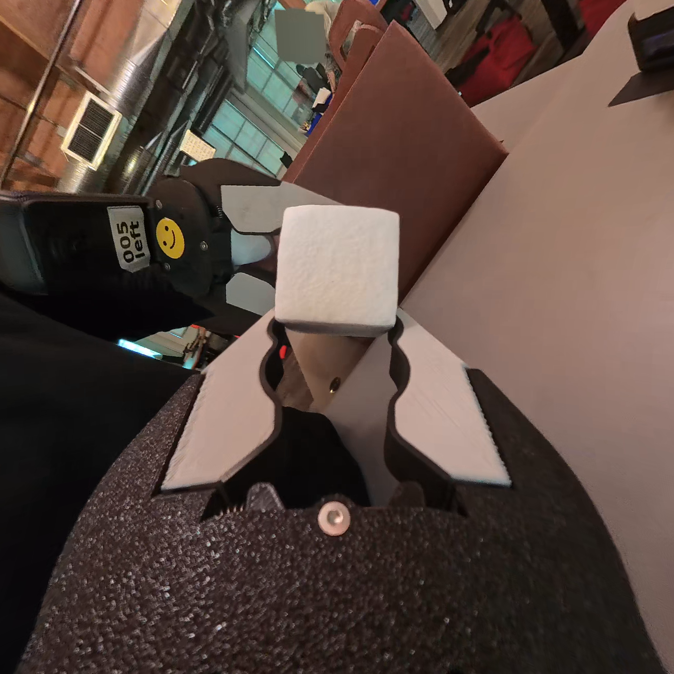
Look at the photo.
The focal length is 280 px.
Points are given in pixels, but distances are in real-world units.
* **dist point 438,189 to point 40,406:** 52.3 cm
* **dist point 367,2 to point 181,73:** 668.6 cm
* **dist point 637,566 to point 73,112:** 575.0 cm
* **point 438,189/point 40,406 farther from lens:** point 438,189
* **range to point 73,112:** 359.1 cm
